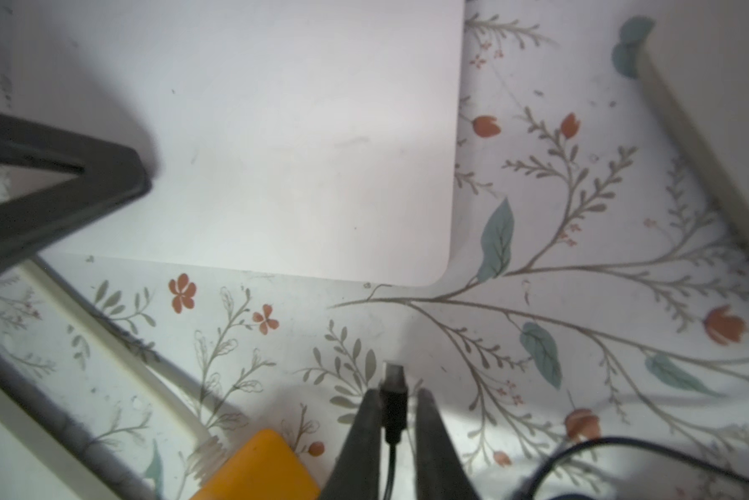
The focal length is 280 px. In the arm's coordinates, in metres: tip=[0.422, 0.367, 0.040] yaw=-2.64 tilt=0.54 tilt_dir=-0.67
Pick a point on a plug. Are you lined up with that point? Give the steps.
Plug: at (393, 390)
Spot straight below the gripper: (401, 404)
Offset right in the image ≈ -0.003 m
Offset up in the image ≈ 0.004 m
Image right, in the arm's axes = (cos(yaw), sin(yaw)) = (cos(-2.64), sin(-2.64)) = (-0.877, -0.481)
Image up, in the arm's axes = (-sin(yaw), cos(yaw)) = (0.481, -0.877)
Move = offset right × image right + offset up × image up = -0.003 × (-0.877, -0.481) + 0.004 × (0.481, -0.877) = (0.005, -0.002) m
New position = tip + move = (0.422, 0.367) + (0.005, -0.002) = (0.427, 0.365) m
Distance to move = √(0.005² + (-0.002)²) = 0.005 m
Lined up (within 0.02 m)? 0.005 < 0.02, so yes
